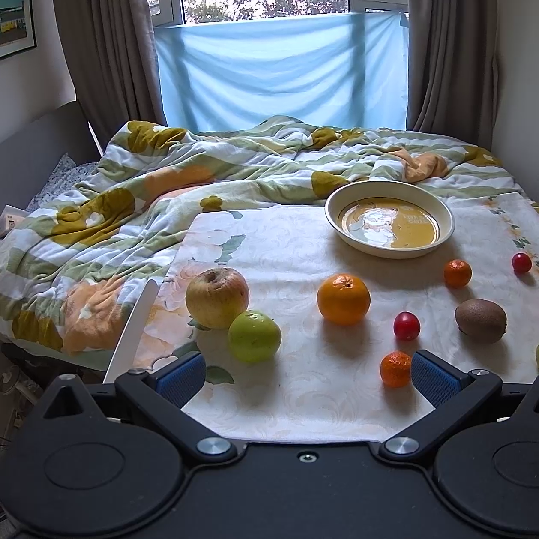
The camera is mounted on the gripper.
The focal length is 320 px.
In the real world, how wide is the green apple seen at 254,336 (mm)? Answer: 51 millimeters
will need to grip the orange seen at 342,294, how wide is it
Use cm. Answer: 6 centimeters
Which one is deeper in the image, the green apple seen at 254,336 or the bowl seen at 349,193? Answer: the bowl
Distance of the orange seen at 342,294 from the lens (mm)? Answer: 326 millimeters
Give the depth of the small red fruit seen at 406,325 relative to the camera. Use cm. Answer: 32 centimeters
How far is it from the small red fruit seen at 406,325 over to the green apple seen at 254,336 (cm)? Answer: 15 centimeters
